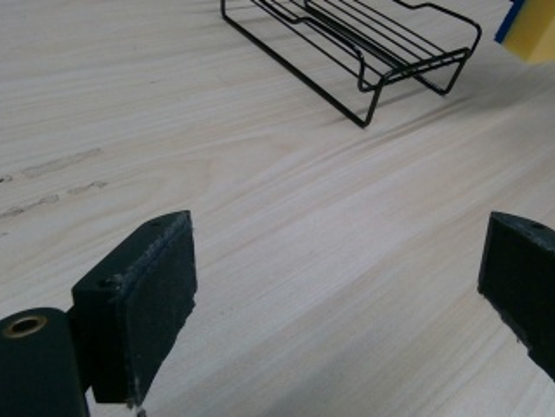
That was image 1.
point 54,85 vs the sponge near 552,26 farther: point 54,85
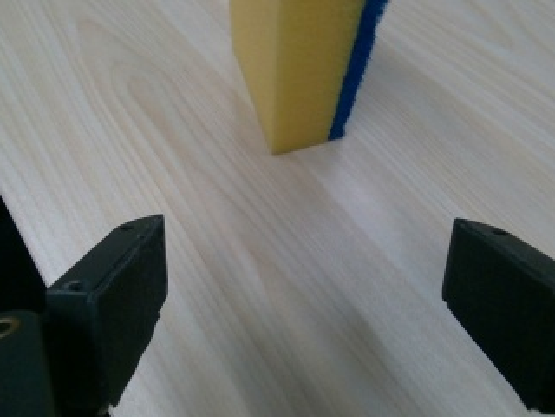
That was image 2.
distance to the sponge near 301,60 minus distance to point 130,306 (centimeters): 4.5
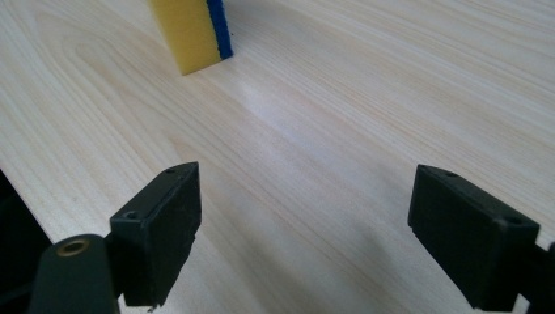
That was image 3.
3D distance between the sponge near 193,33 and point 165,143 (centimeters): 5.9
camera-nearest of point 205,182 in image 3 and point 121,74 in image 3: point 205,182 in image 3
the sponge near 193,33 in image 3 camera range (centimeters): 14.9
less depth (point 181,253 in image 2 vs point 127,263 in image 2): point 127,263 in image 2
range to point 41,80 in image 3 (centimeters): 16.9
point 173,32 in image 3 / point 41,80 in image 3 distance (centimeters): 9.4
